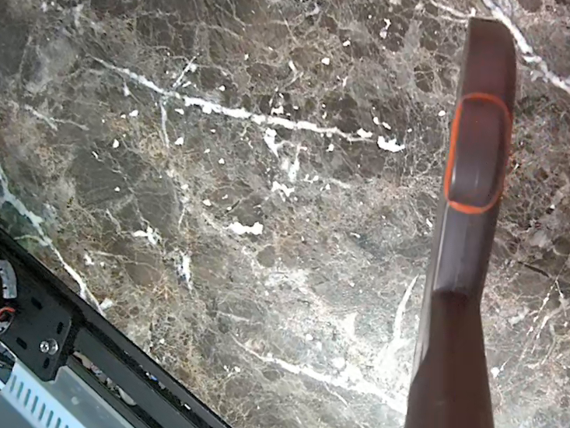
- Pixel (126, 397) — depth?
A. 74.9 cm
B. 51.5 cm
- B.
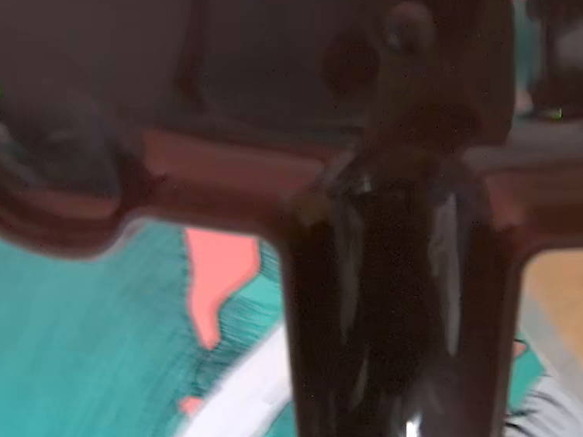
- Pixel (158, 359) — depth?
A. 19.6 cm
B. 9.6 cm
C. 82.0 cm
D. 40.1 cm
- D.
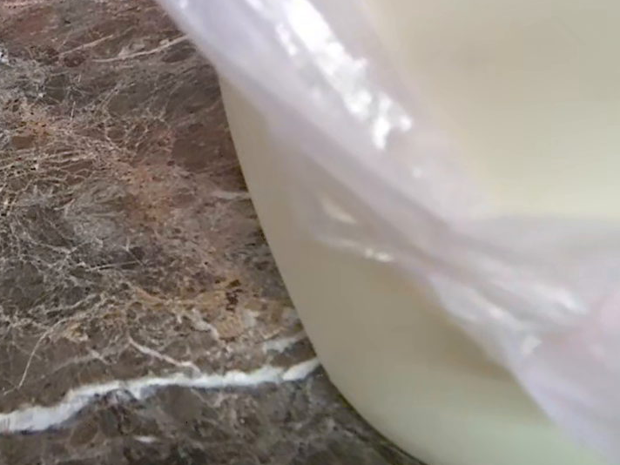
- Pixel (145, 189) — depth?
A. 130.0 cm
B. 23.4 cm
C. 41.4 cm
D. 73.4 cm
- B.
